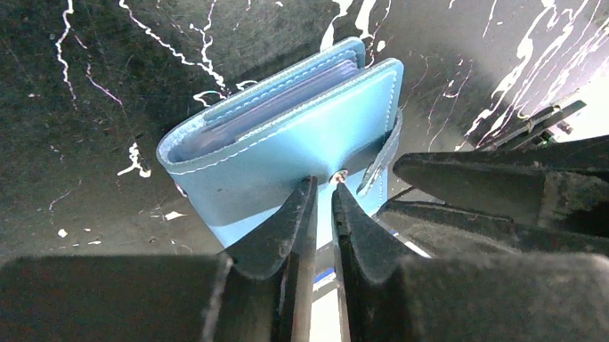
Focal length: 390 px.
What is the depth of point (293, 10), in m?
0.107
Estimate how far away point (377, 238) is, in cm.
8.7
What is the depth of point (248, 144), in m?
0.109
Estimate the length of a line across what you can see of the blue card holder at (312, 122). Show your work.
True size ≈ 7.7 cm
Edges: (197, 211), (398, 109)
Size in pixels = sqrt((398 - 197)^2 + (211 - 109)^2) = 225 px
